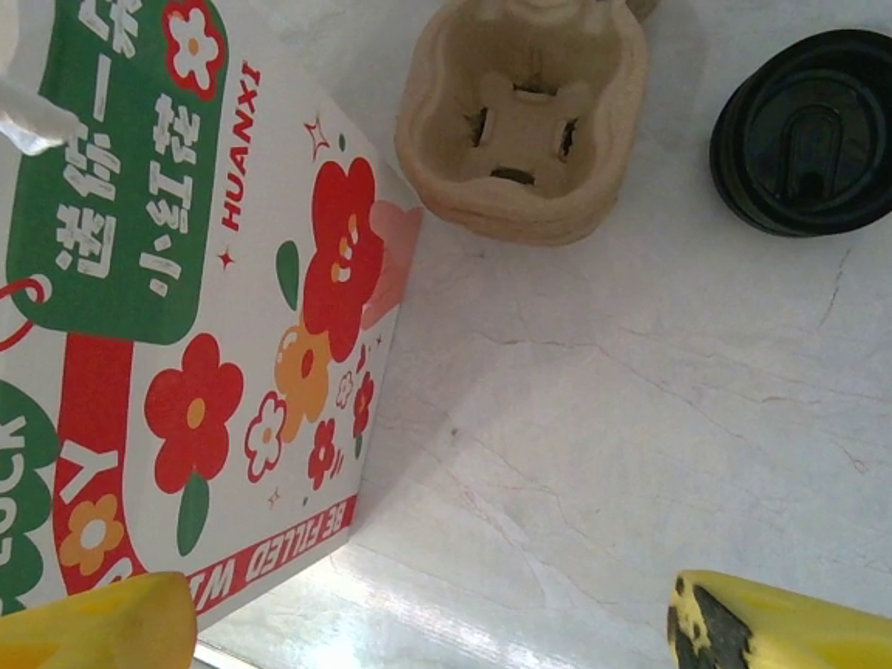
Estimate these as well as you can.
Input: For someone opposite the camera, to bring the brown moulded-pulp cup carrier closer to the round black lid, should I say move it to your right or left?
Output: left
Input: Is it false or true that the brown moulded-pulp cup carrier lies on the side of the round black lid opposite the right?
Output: true
